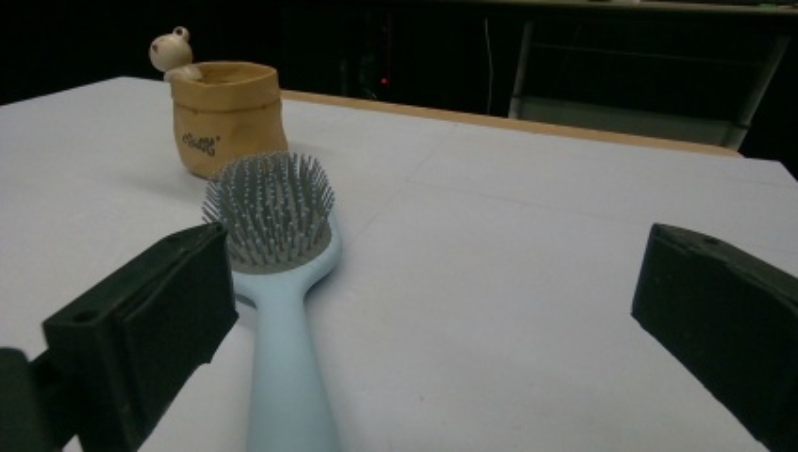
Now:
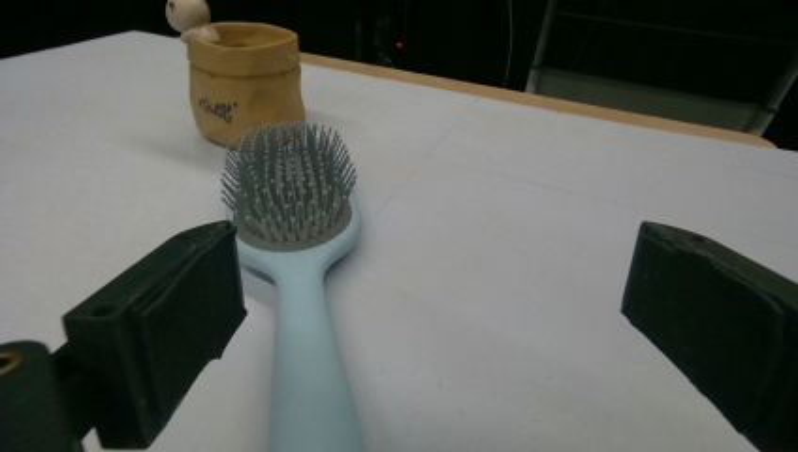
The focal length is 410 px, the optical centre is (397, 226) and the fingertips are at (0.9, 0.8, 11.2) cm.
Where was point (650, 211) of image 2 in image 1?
[631, 222]
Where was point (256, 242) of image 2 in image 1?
[237, 266]
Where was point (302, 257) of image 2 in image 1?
[282, 278]
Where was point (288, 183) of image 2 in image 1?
[267, 207]
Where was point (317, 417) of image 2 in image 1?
[295, 432]
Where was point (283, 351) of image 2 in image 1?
[262, 370]
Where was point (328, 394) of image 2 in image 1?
[306, 409]
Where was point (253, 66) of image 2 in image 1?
[234, 101]
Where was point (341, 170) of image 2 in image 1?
[320, 194]
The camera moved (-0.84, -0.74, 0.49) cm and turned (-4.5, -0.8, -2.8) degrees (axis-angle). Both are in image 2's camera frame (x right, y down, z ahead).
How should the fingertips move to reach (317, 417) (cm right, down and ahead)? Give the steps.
Match in image 1: (295, 432)
Lens distortion: small
Corrected for the turn = (295, 432) rotated by (4.5, 0.8, 2.8) degrees = (296, 388)
Disparity in y = 388 - 417 = -29 px
Pixels from centre = 388 - 226 = 162 px
Depth = (focal length * move down - pixels from centre * move ahead) / disparity = (410 * (-0.74) - 162 * 0.49) / (-29) = (-303.4 - 79.38) / (-29) = -382.78 / (-29) = 13.2 cm
Right of the camera = (x - centre x) * depth / focal length = (317 - 397) * 13.2 / 410 = -2.6 cm
Down from the camera = (y - centre y) * depth / focal length = (417 - 226) * 13.2 / 410 = 6.1 cm
Offset = (right, down, depth) - fingertips = (-2.6, 6.1, 13.2) - (0.9, 0.8, 11.2) = (-3.5, 5.3, 2.0) cm
If I closed now, would that point be between the fingertips? no
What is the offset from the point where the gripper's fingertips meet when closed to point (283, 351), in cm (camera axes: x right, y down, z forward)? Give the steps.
Match in image 1: (262, 370)
Lens distortion: small
Corrected for the turn = (262, 370) rotated by (4.5, 0.8, 2.8) degrees = (265, 328)
Disparity in y = 328 - 351 = -23 px
Pixels from centre = 328 - 226 = 102 px
Depth = (focal length * move down - pixels from centre * move ahead) / disparity = (410 * (-0.74) - 102 * 0.49) / (-23) = (-303.4 - 49.98) / (-23) = -353.38 / (-23) = 15.4 cm
Right of the camera = (x - centre x) * depth / focal length = (283 - 397) * 15.4 / 410 = -4.3 cm
Down from the camera = (y - centre y) * depth / focal length = (351 - 226) * 15.4 / 410 = 4.7 cm
Offset = (right, down, depth) - fingertips = (-4.3, 4.7, 15.4) - (0.9, 0.8, 11.2) = (-5.2, 3.9, 4.2) cm
If I closed now, would that point be between the fingertips? no
